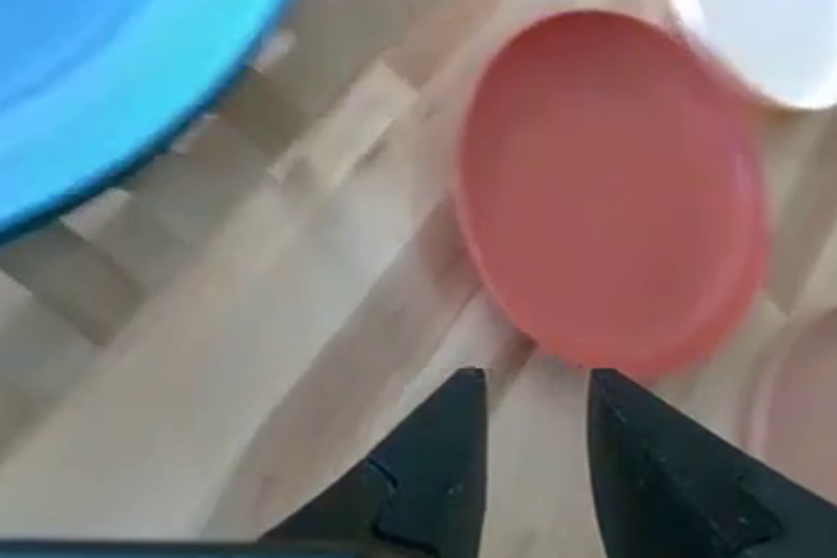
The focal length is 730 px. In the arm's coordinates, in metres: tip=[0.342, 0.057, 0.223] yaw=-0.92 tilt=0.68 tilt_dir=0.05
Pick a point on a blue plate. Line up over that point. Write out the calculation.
Blue plate: pixel (16, 12)
Going straight down, the gripper lands at: (282, 416)
Gap right in the picture: about -0.084 m
Gap up in the picture: about 0.074 m
Picture right, in the arm's axes = (cos(yaw), sin(yaw)) = (cos(-0.92), sin(-0.92)) = (0.606, -0.796)
Picture up, in the arm's axes = (-sin(yaw), cos(yaw)) = (0.796, 0.606)
Move = gap right * picture right + gap up * picture up = -0.084 * (0.606, -0.796) + 0.074 * (0.796, 0.606) = (0.008, 0.112) m
New position = tip + move = (0.342, 0.057) + (0.008, 0.112) = (0.350, 0.169) m
Distance to move = sqrt(0.008^2 + 0.112^2) = 0.112 m
Lined up before moving (within 0.02 m)? 0.112 >= 0.02, so no
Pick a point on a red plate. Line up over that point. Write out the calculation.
Red plate: pixel (605, 172)
Going straight down, the gripper lands at: (282, 416)
Gap right in the picture: about 0.170 m
Gap up in the picture: about 0.136 m
Picture right, in the arm's axes = (cos(yaw), sin(yaw)) = (cos(-0.92), sin(-0.92)) = (0.606, -0.796)
Picture up, in the arm's axes = (-sin(yaw), cos(yaw)) = (0.796, 0.606)
Move = gap right * picture right + gap up * picture up = 0.170 * (0.606, -0.796) + 0.136 * (0.796, 0.606) = (0.211, -0.053) m
New position = tip + move = (0.342, 0.057) + (0.211, -0.053) = (0.553, 0.004) m
Distance to move = sqrt(0.211^2 + (-0.053)^2) = 0.218 m
Lined up before moving (within 0.02 m)? 0.218 >= 0.02, so no
